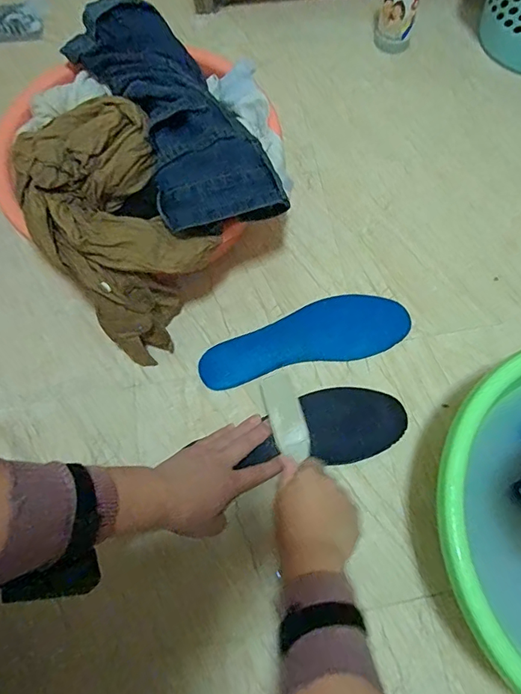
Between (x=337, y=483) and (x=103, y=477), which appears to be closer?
(x=103, y=477)

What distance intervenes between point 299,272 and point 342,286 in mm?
63

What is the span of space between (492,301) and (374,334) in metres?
0.18

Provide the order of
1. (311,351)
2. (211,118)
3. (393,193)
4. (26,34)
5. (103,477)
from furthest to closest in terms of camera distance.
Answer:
1. (26,34)
2. (393,193)
3. (311,351)
4. (211,118)
5. (103,477)

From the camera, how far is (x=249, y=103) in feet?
1.95

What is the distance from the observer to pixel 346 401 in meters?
0.57

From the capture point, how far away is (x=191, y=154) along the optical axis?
488 mm

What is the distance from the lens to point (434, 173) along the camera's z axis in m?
0.68

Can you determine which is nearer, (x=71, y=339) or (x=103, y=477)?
(x=103, y=477)

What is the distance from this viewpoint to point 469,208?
0.66 m

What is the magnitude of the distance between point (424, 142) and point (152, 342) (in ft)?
1.69

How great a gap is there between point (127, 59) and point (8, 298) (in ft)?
1.13

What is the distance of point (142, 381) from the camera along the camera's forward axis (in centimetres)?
60.7

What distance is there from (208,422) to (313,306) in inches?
8.05

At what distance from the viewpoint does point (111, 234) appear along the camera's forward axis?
0.50 meters

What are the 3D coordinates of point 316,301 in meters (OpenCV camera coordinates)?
(0.078, -0.063, 0.623)

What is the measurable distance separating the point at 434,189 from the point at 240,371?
0.40 metres

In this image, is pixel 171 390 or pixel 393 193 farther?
pixel 393 193

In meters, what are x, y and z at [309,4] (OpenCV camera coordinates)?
(0.090, -0.622, 0.826)

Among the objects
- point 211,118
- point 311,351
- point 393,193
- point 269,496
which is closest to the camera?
point 211,118

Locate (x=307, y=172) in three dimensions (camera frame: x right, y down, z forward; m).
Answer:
(0.074, -0.270, 0.705)

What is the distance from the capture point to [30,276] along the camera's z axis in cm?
66.3

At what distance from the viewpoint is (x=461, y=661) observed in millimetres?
470
